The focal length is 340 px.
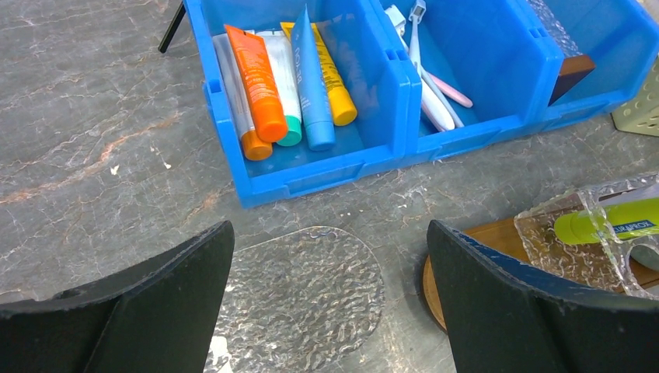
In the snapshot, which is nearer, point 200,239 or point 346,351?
point 200,239

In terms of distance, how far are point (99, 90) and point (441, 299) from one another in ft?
1.276

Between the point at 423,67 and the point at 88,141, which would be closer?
the point at 88,141

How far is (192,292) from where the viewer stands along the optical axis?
0.343 ft

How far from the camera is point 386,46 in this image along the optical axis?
27.7 centimetres

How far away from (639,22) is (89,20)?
23.80 inches

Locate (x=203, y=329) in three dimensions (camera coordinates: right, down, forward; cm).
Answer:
(-4.5, 4.8, 11.4)

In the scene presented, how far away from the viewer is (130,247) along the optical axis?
294 millimetres

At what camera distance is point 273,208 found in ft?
1.075

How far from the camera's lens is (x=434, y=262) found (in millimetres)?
140

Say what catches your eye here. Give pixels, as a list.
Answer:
- clear holder (559, 232)

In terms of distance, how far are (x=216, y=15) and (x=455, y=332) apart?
381 mm

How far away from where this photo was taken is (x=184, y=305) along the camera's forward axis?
9.9 cm

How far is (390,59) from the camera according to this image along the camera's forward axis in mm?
283

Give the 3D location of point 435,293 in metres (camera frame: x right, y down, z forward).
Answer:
(0.088, 0.092, 0.292)

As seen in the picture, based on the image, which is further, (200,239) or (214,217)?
(214,217)

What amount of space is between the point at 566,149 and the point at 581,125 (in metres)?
0.052

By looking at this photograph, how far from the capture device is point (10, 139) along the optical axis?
31.5 cm
